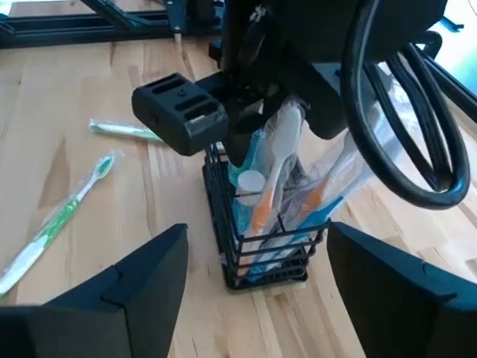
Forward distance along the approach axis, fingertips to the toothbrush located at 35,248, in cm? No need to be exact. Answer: The toothbrush located at 35,248 is 17 centimeters ahead.
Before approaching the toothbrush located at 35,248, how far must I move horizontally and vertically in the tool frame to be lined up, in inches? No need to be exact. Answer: Move the gripper 8 inches to the left and 5 inches down.
